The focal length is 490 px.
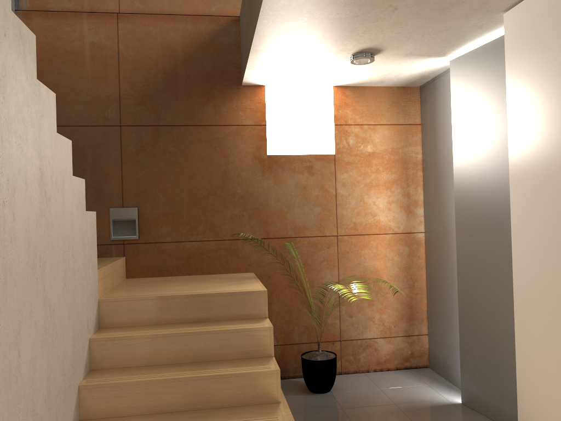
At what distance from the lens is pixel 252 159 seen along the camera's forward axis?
4150 millimetres

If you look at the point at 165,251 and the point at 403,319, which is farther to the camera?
the point at 403,319

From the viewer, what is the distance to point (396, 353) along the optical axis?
4.31 m

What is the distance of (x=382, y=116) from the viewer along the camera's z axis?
14.2ft

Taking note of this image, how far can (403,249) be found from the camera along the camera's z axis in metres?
4.34

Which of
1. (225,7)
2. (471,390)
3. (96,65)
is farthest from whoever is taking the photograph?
(225,7)

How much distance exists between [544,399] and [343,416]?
1338mm

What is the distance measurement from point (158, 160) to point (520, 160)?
2714mm

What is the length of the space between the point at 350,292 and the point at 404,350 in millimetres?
717

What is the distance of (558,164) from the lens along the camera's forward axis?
7.76ft

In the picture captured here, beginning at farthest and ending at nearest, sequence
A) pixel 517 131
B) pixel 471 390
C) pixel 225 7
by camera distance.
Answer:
pixel 225 7 > pixel 471 390 > pixel 517 131

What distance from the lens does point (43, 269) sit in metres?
2.03

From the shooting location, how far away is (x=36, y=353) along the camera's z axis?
1919mm

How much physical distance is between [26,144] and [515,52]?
2485 mm

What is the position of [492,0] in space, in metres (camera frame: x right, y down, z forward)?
(1.14, -1.13, 2.61)

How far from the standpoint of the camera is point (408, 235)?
435cm

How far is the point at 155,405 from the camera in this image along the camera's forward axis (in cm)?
256

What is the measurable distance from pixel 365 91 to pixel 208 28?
57.6 inches

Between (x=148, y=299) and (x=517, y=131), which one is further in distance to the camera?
(x=148, y=299)

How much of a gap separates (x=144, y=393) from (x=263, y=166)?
7.12 ft

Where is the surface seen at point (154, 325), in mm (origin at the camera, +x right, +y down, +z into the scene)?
(-788, 717, 3033)

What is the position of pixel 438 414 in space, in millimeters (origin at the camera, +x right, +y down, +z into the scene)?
(1091, 1408, 3353)

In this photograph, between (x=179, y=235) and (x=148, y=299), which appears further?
(x=179, y=235)
